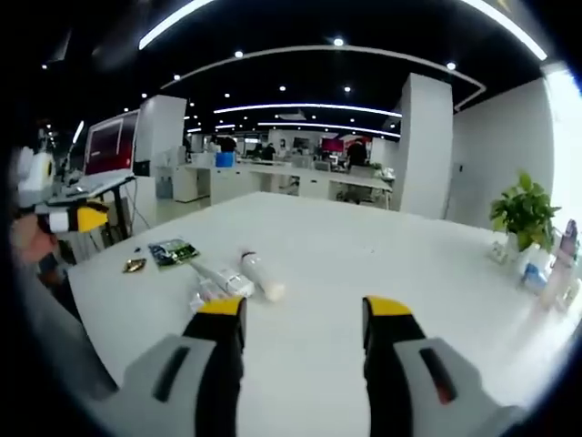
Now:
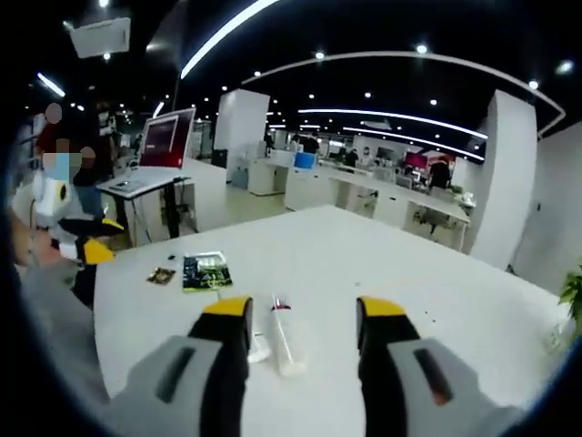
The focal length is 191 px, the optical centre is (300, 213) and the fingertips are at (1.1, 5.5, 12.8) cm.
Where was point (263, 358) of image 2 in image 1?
[248, 295]
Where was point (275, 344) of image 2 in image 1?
[255, 278]
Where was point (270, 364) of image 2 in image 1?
[255, 299]
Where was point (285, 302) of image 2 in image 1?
[250, 250]
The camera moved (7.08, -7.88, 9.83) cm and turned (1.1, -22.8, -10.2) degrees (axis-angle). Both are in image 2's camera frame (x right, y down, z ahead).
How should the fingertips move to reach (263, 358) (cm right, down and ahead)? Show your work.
Match in image 1: (248, 295)
Lens distortion: too large to triangulate
Depth by eye: about 22.3 cm
Right of the camera: about -5.7 cm
Down from the camera: about 21.8 cm
Offset = (right, down, depth) - fingertips = (-5.7, 21.8, 22.3) - (1.1, 5.5, 12.8) = (-6.8, 16.3, 9.5) cm
Between the fingers? no
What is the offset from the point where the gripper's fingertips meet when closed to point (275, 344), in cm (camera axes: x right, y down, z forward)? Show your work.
Match in image 1: (255, 278)
Lens distortion: too large to triangulate
Depth by eye: about 25.8 cm
Right of the camera: about -4.1 cm
Down from the camera: about 21.5 cm
Offset = (right, down, depth) - fingertips = (-4.1, 21.5, 25.8) - (1.1, 5.5, 12.8) = (-5.2, 16.0, 13.0) cm
Between the fingers? no
